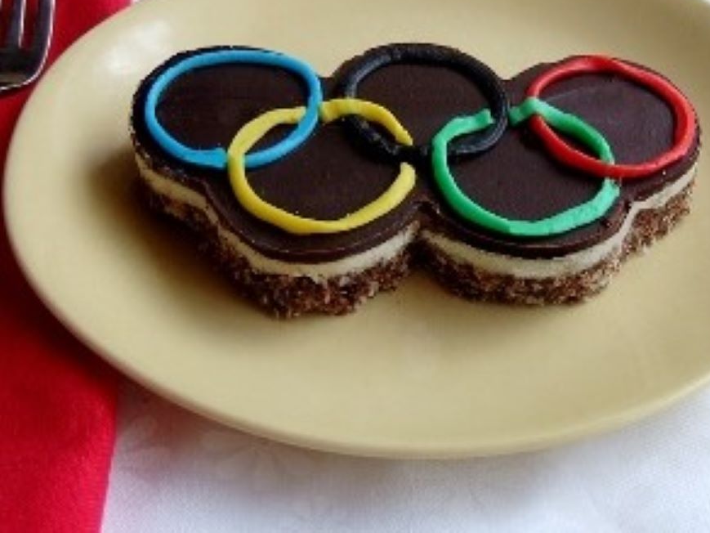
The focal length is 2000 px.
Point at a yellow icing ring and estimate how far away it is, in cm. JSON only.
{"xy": [325, 117], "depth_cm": 48.2}
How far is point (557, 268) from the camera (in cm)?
45.6
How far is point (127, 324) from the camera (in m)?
0.445
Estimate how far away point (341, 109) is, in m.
0.482
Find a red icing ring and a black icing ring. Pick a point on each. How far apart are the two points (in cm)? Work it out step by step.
Red icing ring: at (628, 73), depth ~ 49.8 cm
Black icing ring: at (433, 59), depth ~ 50.1 cm
Offset in the image plane ~ 4.9 cm
Depth offset = 50.1 - 49.8 = 0.3 cm
Straight-line distance = sqrt(offset in the image plane**2 + depth offset**2) = sqrt(4.9**2 + 0.3**2) = 4.9 cm
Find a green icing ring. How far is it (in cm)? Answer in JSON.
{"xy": [511, 224], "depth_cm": 45.6}
